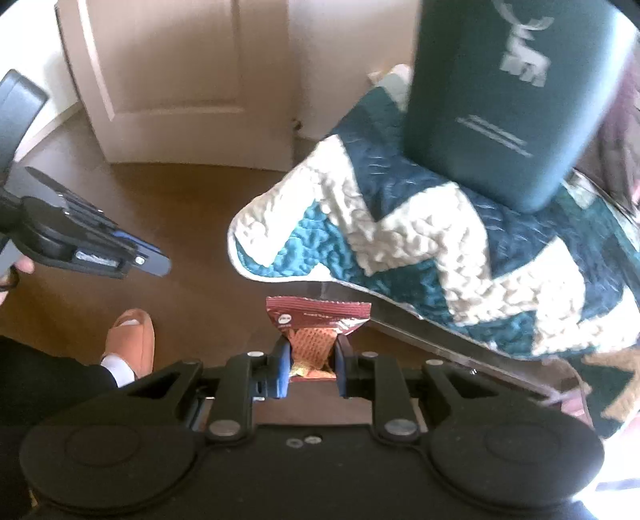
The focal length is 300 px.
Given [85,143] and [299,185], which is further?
[85,143]

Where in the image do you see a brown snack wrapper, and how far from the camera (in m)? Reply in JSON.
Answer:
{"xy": [318, 326], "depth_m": 0.132}

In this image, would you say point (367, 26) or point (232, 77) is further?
point (232, 77)

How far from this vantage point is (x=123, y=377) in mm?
435

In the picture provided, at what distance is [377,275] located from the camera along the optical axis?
14.20 inches

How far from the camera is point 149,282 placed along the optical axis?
635 mm

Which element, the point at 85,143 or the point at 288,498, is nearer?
the point at 288,498

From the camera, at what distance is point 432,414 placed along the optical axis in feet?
0.241

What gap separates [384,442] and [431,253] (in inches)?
10.13

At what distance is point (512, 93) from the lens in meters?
0.168

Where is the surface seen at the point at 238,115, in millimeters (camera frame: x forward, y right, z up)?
(697, -208, 433)

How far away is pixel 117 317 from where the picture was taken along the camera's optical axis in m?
0.579

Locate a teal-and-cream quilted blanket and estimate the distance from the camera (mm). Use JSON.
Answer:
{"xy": [420, 239], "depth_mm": 276}

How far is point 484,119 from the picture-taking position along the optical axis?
20.4cm

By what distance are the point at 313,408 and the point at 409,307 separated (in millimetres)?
269

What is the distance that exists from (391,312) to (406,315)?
0.026m

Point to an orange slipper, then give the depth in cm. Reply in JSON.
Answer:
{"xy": [135, 339], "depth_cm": 50.8}

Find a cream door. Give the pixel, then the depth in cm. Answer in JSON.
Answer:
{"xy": [180, 72], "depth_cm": 58.9}

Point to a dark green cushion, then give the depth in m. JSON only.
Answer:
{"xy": [516, 96], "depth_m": 0.168}

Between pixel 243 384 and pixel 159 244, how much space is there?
0.744m

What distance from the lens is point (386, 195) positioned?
0.867ft

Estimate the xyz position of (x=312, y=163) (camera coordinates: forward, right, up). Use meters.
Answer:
(0.281, -0.003, 0.112)
